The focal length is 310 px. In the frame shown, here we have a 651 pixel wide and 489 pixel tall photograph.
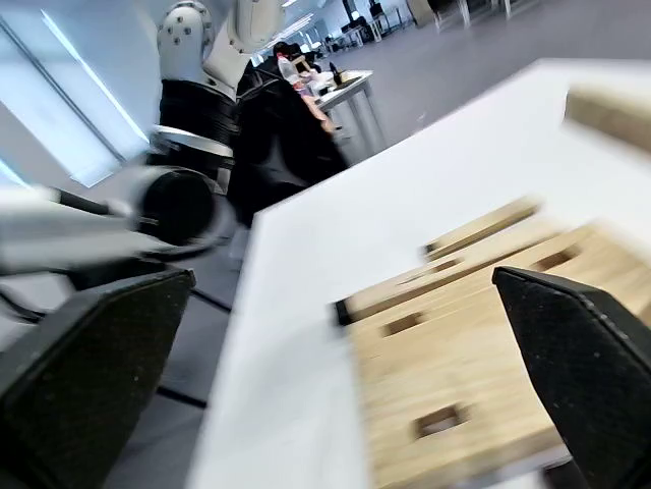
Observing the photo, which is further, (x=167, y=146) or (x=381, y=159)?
(x=381, y=159)

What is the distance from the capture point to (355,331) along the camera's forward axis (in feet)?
0.999

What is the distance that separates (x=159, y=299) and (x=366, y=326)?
0.797 ft

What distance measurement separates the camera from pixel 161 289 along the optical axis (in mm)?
79

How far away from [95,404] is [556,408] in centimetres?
10.0

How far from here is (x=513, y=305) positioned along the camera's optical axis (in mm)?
88

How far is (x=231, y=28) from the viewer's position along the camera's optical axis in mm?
260

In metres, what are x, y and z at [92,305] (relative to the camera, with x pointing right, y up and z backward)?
(-0.049, -0.009, -0.062)

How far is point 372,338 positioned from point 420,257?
0.435ft

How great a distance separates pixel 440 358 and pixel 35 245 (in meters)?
0.314

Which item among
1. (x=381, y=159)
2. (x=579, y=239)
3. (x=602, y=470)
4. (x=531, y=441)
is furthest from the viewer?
(x=381, y=159)

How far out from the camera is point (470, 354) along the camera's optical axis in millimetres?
229

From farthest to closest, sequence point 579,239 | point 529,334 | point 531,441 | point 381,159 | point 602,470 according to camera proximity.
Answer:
point 381,159 → point 579,239 → point 531,441 → point 529,334 → point 602,470

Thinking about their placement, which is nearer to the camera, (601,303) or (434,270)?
(601,303)

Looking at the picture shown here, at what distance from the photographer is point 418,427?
0.689ft

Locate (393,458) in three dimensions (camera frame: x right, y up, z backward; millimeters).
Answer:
(36, -131, -204)

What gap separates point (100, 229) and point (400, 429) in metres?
0.271

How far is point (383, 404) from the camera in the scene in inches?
9.19

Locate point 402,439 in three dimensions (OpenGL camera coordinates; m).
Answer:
(0.043, -0.121, -0.209)

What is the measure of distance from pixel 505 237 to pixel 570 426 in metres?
0.269

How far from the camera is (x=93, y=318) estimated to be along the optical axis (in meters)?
0.060

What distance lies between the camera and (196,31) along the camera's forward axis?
0.256 meters

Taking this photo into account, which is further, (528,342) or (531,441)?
(531,441)
